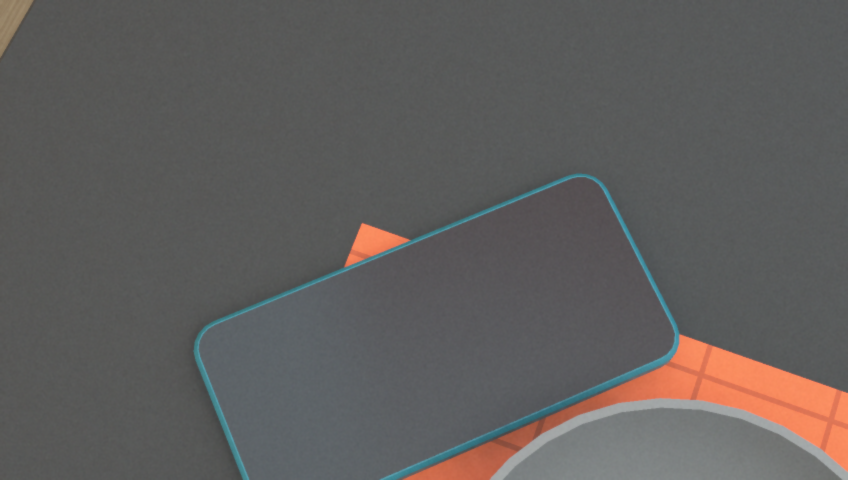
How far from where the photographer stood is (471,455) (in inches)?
20.60

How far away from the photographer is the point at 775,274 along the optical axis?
0.546 m

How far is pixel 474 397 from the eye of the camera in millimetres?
522

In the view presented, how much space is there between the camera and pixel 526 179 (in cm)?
55.8

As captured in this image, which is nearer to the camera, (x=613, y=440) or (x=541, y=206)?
(x=613, y=440)

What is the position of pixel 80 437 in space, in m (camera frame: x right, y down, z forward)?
(-0.120, 0.069, 0.526)

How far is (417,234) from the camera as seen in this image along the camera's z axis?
551 millimetres

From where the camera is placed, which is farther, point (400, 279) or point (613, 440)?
point (400, 279)

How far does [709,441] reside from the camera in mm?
487

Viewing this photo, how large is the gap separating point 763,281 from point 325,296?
0.158 m

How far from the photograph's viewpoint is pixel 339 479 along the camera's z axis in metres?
0.512

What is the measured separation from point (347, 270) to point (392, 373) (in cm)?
4.1

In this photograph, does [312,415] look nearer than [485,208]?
Yes

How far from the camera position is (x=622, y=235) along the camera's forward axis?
54.1 centimetres

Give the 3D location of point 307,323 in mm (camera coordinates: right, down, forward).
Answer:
(-41, 29, 530)

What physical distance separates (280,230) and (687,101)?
0.525ft

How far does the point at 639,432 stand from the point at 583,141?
126mm
